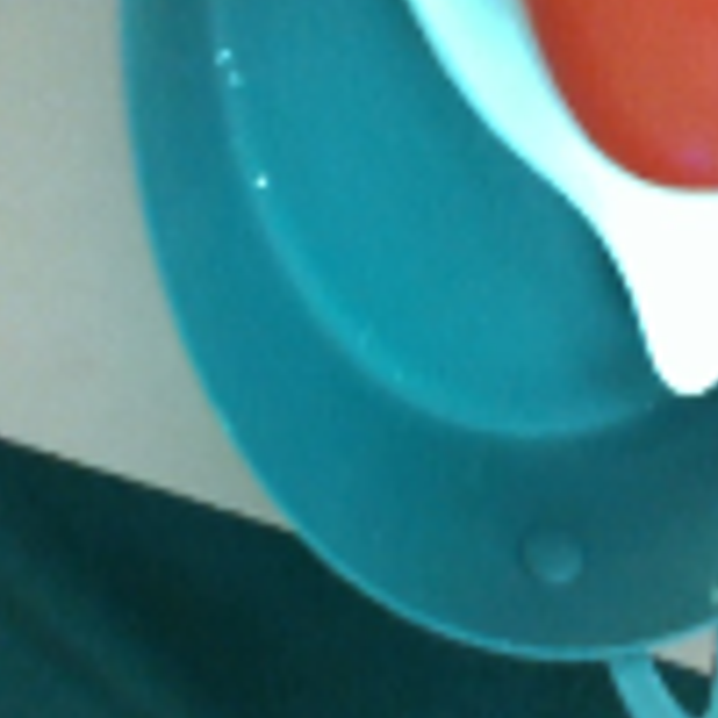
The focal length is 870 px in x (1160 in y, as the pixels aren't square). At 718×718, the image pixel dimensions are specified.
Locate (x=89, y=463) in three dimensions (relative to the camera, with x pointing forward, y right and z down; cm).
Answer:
(22.3, -6.9, 2.0)

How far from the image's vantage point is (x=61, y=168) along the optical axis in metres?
0.199

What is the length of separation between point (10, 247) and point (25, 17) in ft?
0.130

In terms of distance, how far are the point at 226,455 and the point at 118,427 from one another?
2.7cm

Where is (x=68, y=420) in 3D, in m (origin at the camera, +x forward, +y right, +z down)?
(0.218, -0.072, 0.011)

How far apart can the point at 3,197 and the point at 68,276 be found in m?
0.019

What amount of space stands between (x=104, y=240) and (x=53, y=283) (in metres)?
0.015

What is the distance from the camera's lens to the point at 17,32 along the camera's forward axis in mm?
190

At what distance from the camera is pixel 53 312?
0.209 meters

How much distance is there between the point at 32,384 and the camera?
21.4 centimetres

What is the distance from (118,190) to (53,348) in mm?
34

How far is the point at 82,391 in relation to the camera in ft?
0.710

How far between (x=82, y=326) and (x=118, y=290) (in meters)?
0.011

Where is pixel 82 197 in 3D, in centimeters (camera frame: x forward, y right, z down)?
(20.2, -6.4, -2.8)

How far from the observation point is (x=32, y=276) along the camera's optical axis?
0.677 feet

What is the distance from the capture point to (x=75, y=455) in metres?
0.222

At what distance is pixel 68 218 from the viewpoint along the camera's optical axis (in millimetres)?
203

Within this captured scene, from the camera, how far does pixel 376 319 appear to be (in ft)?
0.613
